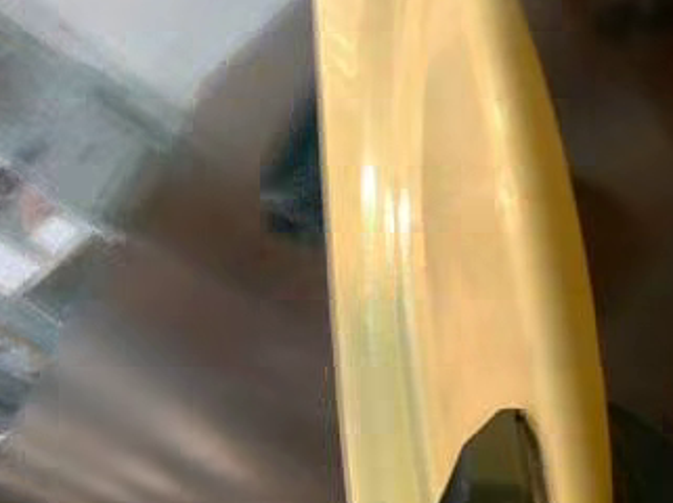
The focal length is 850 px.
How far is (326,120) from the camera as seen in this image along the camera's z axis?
223 mm

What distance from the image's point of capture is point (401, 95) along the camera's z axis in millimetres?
185

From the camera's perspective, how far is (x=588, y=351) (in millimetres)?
75

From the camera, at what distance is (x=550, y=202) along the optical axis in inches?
3.00

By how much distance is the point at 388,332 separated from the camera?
210mm

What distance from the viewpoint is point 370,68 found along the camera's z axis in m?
0.20

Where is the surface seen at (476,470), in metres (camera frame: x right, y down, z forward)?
(0.013, 0.021, 0.079)

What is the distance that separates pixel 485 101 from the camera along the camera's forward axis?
81 millimetres

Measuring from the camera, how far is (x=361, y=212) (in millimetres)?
217

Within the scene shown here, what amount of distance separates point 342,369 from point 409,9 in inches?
3.91

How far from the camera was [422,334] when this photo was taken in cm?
19.0

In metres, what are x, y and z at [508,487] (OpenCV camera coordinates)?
(0.016, 0.022, 0.077)

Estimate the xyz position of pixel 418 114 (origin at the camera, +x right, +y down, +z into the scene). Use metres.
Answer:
(0.017, -0.028, 0.177)
